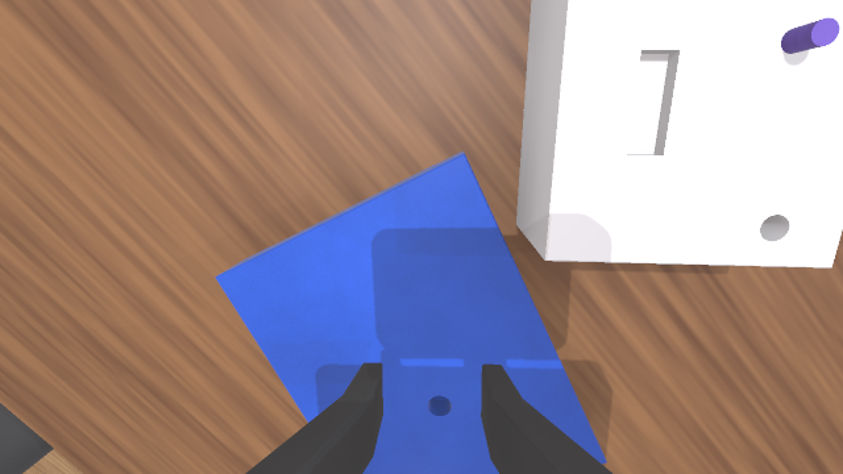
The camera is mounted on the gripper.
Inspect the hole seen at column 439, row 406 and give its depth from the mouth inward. 1 cm
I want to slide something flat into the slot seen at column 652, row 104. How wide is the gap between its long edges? 1 cm
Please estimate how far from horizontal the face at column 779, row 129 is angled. 0°
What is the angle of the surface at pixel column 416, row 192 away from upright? 90°
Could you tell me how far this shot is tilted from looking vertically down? 15°
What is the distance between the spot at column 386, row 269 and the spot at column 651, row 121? 10 cm
